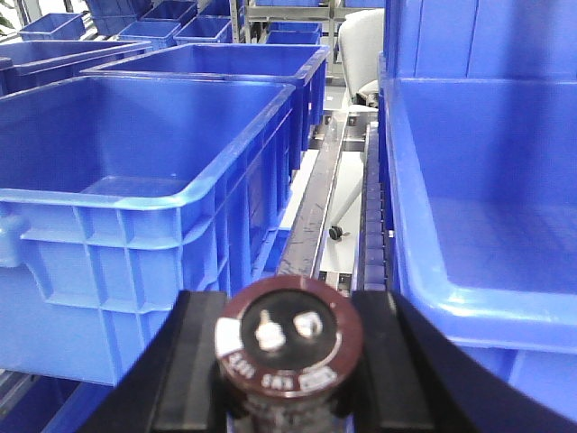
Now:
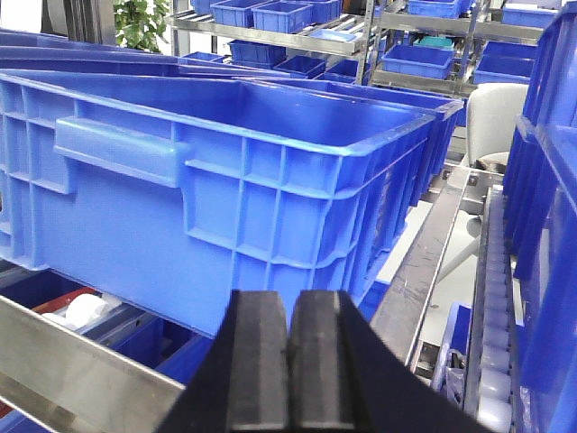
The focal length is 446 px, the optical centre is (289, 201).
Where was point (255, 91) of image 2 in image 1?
[109, 84]
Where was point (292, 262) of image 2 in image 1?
[161, 307]
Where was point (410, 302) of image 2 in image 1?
hidden
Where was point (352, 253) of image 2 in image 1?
[224, 270]
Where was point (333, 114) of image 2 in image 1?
[197, 98]
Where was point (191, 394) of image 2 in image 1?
on the gripper
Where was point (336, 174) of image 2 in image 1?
[179, 224]
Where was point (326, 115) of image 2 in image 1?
[192, 101]
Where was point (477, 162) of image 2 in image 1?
[357, 95]
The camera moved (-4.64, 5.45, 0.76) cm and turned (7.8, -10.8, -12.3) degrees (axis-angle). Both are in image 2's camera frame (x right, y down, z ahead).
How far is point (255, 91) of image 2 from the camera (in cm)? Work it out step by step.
Same point in image 1: (109, 84)
Lens distortion: small
Without the rotation = (109, 84) rotated by (-7.8, 10.8, 12.3) degrees = (224, 127)
Shift in y = 127 - 91 = 36 px
Pixels from centre = 127 - 201 = -74 px
Depth = (focal length * move down - pixels from centre * move ahead) / shift = (446 * 5.45 - (-74) * 0.76) / 36 = (2430.7 - (-56.24)) / 36 = 2486.94 / 36 = 69.1 cm
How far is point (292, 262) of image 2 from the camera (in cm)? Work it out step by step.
Same point in image 1: (161, 307)
Lens distortion: small
Without the rotation = (161, 307) rotated by (-7.8, 10.8, 12.3) degrees = (219, 346)
Shift in y = 346 - 262 = 84 px
Pixels from centre = 346 - 201 = 145 px
Depth = (focal length * move down - pixels from centre * move ahead) / shift = (446 * 5.45 - 145 * 0.76) / 84 = (2430.7 - 110.2) / 84 = 2320.5 / 84 = 27.6 cm
